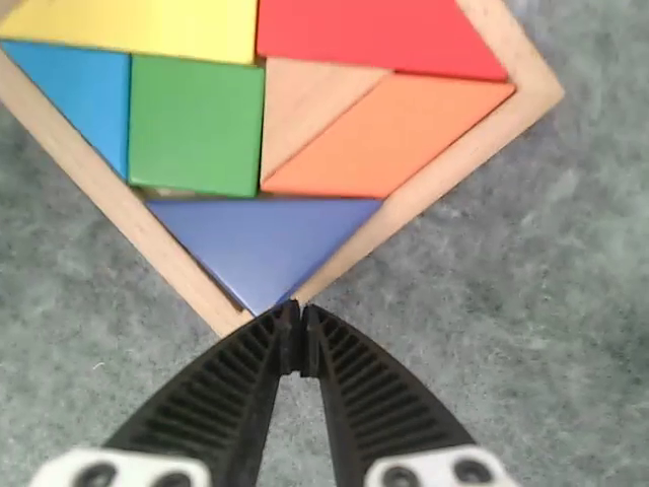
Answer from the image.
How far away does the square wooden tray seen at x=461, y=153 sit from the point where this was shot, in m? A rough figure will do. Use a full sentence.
In camera coordinates, the square wooden tray seen at x=461, y=153 has a depth of 0.13 metres.
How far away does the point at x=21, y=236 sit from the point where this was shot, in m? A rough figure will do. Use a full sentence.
In camera coordinates, the point at x=21, y=236 has a depth of 0.14 metres.
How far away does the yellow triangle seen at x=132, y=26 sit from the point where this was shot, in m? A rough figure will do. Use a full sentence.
In camera coordinates, the yellow triangle seen at x=132, y=26 has a depth of 0.12 metres.
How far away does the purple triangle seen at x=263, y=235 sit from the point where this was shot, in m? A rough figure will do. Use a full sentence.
In camera coordinates, the purple triangle seen at x=263, y=235 has a depth of 0.13 metres.
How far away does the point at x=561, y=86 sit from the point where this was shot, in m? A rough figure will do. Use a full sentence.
In camera coordinates, the point at x=561, y=86 has a depth of 0.13 metres.
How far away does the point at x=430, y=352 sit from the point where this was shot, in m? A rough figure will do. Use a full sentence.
In camera coordinates, the point at x=430, y=352 has a depth of 0.15 metres.
